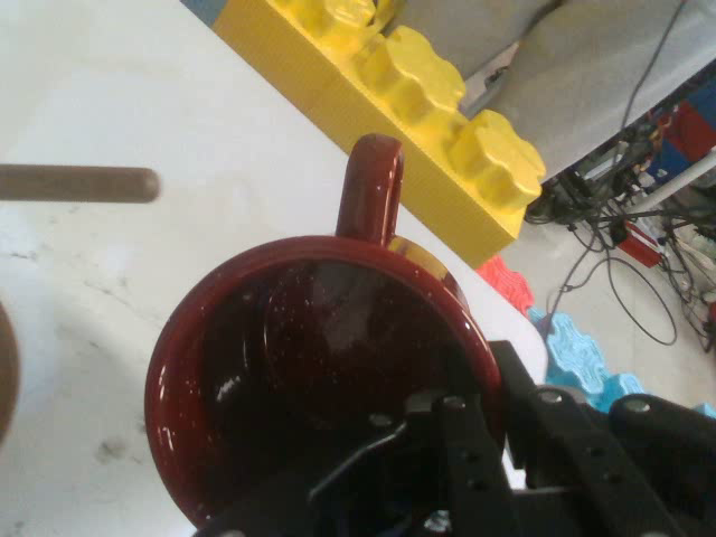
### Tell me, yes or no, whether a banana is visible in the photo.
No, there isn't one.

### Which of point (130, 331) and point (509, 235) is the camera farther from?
Point (509, 235).

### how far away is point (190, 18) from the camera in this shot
50.8 cm.

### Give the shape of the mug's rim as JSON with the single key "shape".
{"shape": "round"}

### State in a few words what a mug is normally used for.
Drinking hot beverages

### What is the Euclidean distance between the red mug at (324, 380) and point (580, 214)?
177.0 cm.

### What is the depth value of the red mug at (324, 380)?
22.4 cm.

